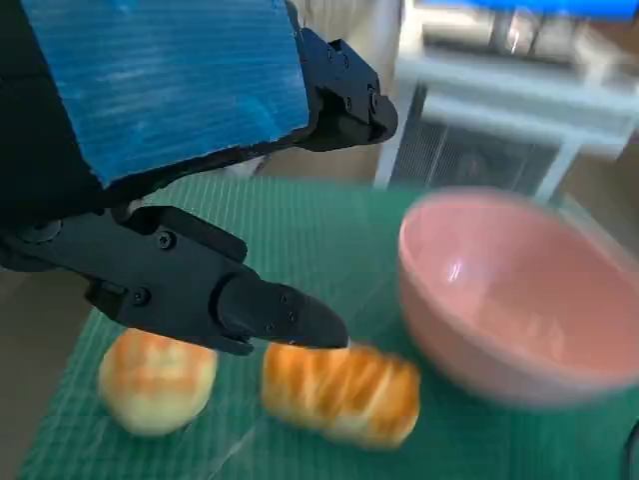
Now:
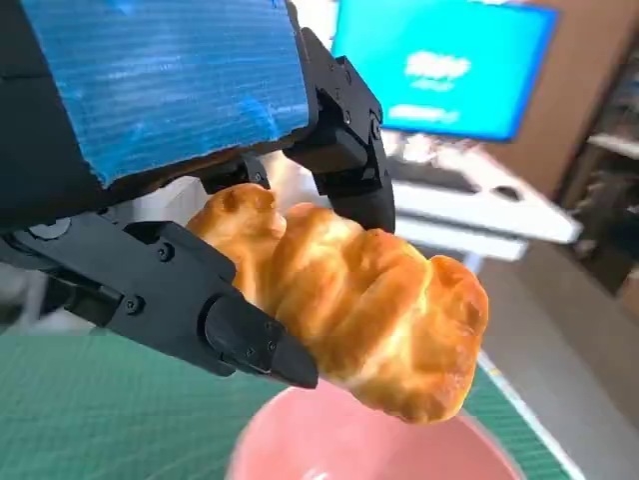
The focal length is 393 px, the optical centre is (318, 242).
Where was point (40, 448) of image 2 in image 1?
hidden
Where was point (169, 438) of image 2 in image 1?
[317, 247]
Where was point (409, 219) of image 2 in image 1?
[505, 105]
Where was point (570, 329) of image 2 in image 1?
out of view
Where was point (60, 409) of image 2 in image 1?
[231, 221]
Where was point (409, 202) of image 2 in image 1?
[508, 86]
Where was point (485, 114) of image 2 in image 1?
out of view
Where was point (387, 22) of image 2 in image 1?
out of view
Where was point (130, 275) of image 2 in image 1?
on the gripper
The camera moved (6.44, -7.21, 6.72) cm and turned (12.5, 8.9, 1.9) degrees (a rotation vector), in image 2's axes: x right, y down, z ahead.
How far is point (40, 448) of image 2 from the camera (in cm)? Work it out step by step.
In image 1: hidden, so can't triangulate
Depth by eye ≈ 30.3 cm
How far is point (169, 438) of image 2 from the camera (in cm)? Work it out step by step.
In image 1: (317, 247)
Lens distortion: small
Corrected for the turn = (317, 247) rotated by (-12.5, -8.9, -1.9) degrees = (256, 336)
Disparity in y = 336 - 438 = -102 px
Pixels from centre = 336 - 242 = 94 px
Depth = (focal length * move down - pixels from centre * move ahead) / disparity = (393 * (-7.21) - 94 * 6.72) / (-102) = (-2833.53 - 631.68) / (-102) = -3465.21 / (-102) = 34.0 cm
